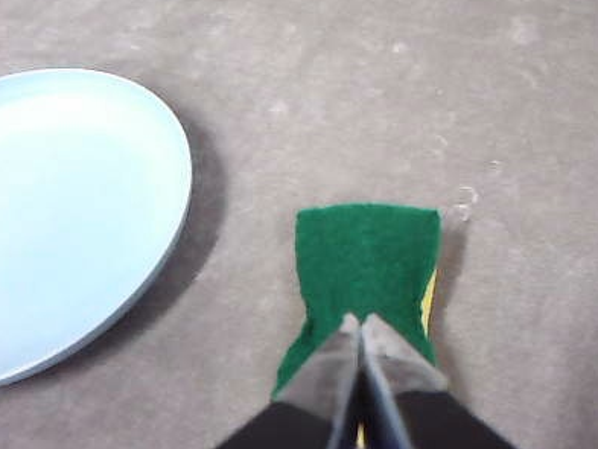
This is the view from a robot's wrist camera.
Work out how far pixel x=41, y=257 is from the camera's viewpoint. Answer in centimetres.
Around 36.7 cm.
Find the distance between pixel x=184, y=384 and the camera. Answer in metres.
It's 0.319 m away.
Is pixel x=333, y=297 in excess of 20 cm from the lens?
Yep.
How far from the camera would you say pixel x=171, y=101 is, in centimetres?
Somewhere near 43.2 cm.
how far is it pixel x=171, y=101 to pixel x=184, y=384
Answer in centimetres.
About 18.8 cm.
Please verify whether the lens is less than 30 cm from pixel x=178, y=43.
Nope.
